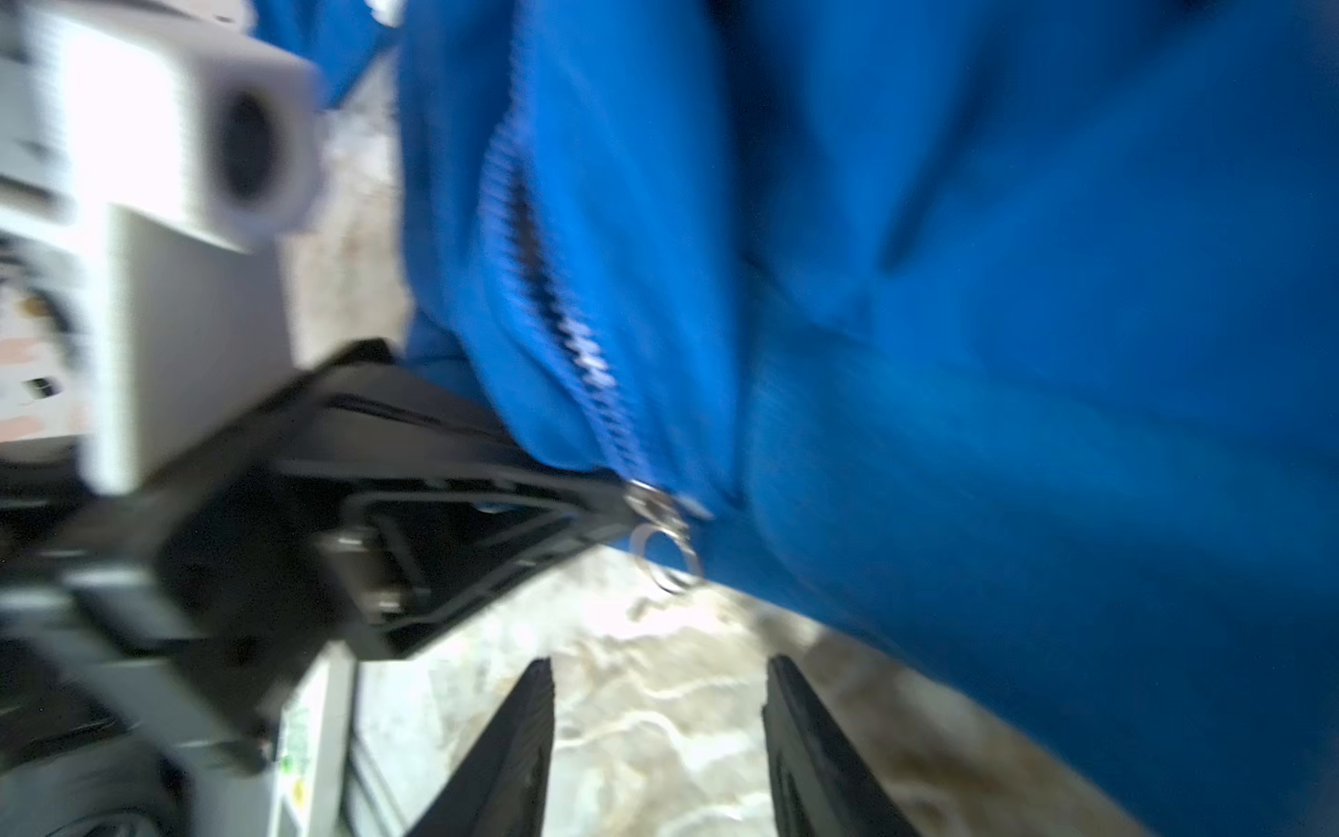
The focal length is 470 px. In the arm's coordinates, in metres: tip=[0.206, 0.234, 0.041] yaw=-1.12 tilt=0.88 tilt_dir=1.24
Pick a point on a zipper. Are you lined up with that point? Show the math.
Zipper: at (532, 271)
Spot straight below the gripper: (729, 641)
Error right in the picture ~ -0.011 m
Error up in the picture ~ 0.075 m
Picture right, in the arm's axes = (cos(yaw), sin(yaw)) = (cos(-1.12), sin(-1.12)) = (0.436, -0.900)
Picture up, in the arm's axes = (-sin(yaw), cos(yaw)) = (0.900, 0.436)
Move = error right * picture right + error up * picture up = -0.011 * (0.436, -0.900) + 0.075 * (0.900, 0.436) = (0.063, 0.043) m
Target = tip + move = (0.206, 0.234) + (0.063, 0.043) = (0.269, 0.277) m
Length of the move = sqrt(0.063**2 + 0.043**2) = 0.076 m
Lined up (within 0.02 m)? 0.076 >= 0.02, so no
